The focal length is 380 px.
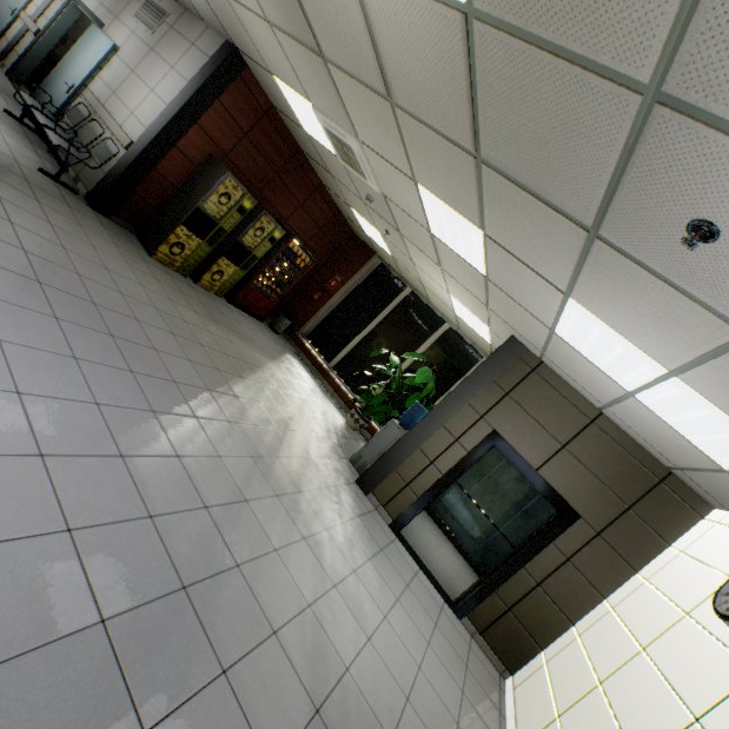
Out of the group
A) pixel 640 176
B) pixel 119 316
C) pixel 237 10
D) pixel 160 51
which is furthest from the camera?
pixel 160 51

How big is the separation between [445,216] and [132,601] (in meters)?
4.18

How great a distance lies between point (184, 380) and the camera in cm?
408

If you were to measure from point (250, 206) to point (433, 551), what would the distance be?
6.81m

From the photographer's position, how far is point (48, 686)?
4.76 feet

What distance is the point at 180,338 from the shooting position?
4.84 metres

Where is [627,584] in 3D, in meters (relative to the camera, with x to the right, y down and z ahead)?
(3.13, 2.63, 4.47)

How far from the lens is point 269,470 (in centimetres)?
405

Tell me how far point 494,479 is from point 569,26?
24.0 ft

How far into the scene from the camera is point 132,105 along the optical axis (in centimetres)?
623

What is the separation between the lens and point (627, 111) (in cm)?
163

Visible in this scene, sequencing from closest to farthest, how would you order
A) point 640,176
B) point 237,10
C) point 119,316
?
point 640,176 → point 119,316 → point 237,10

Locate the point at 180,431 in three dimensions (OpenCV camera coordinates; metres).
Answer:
(-1.64, 0.60, 3.35)

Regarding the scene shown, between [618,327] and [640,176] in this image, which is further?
[618,327]

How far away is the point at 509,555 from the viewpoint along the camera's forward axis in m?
5.10

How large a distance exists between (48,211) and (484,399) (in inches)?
244

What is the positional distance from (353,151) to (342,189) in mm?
2615

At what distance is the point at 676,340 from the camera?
2.57 meters

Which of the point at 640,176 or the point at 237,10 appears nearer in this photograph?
the point at 640,176

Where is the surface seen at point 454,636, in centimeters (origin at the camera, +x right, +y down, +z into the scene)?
(108, 328, 451)

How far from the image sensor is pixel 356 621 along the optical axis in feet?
10.7

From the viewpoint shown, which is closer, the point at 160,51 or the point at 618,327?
the point at 618,327

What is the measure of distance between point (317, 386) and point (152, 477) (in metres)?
6.08
